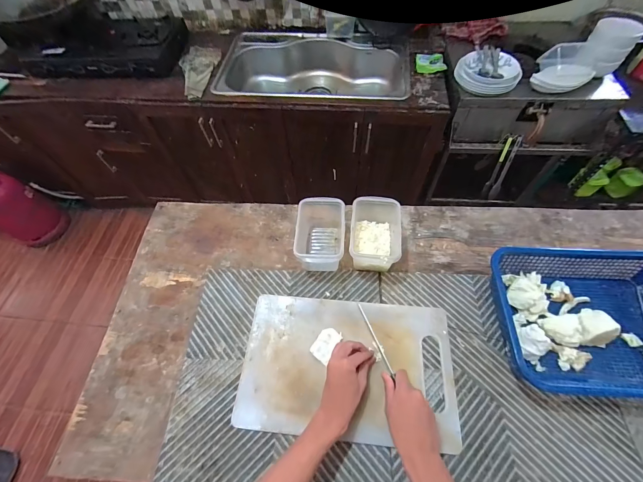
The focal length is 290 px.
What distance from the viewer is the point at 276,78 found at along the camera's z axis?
1523 mm

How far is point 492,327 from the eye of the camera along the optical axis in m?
0.589

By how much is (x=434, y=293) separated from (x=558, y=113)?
102.8cm

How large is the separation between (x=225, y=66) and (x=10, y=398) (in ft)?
6.172

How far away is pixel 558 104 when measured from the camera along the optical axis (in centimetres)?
109.5

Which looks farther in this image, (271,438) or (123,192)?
(123,192)

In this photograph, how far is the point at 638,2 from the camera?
1295mm

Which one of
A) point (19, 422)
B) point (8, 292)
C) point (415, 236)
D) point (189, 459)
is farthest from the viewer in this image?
point (8, 292)

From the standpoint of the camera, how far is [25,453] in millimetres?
1289

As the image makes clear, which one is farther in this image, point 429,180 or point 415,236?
point 429,180

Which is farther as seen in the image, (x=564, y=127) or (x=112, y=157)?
(x=112, y=157)

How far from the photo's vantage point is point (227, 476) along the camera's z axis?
0.488 metres

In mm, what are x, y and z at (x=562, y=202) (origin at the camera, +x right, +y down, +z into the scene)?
(1091, -175, 1319)

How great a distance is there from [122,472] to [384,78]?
1.650 m

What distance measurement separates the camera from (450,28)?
1301 millimetres

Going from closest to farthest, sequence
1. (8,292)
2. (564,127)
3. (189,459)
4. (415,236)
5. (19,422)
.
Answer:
(189,459) → (415,236) → (564,127) → (19,422) → (8,292)

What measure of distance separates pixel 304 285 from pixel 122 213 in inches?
70.15

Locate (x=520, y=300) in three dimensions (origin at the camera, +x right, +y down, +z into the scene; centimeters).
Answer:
(39.1, 11.7, 57.2)

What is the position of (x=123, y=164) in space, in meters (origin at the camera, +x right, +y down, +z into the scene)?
(-1.105, -0.426, 1.617)

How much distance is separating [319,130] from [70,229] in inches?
68.95

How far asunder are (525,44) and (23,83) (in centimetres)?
224.9

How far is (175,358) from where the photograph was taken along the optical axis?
0.596 meters

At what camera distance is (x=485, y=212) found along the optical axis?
0.727 meters
